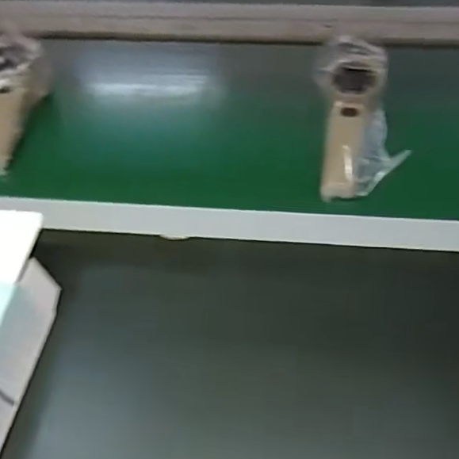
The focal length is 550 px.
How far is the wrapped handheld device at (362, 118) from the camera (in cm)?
57.9
